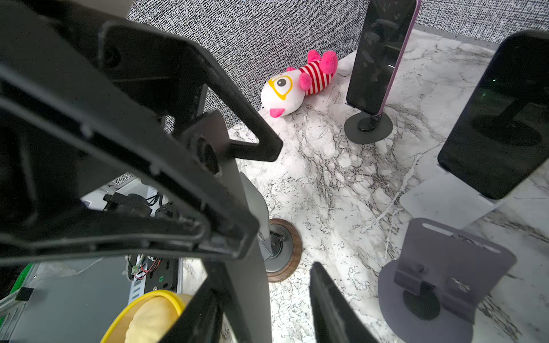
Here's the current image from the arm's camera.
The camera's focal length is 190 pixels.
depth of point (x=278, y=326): 0.259 meters.
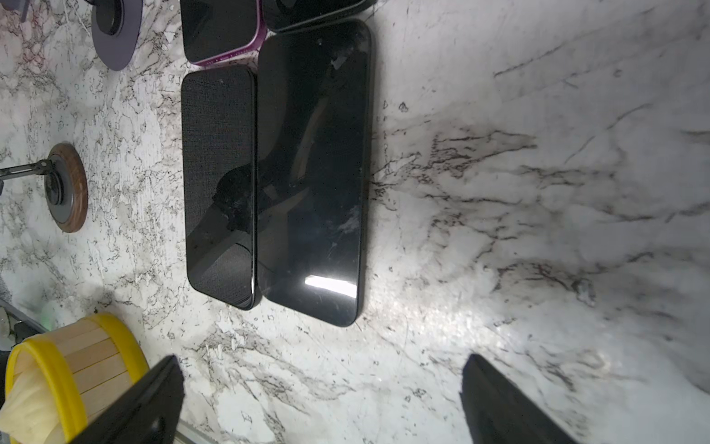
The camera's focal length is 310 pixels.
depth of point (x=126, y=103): 0.242 meters.
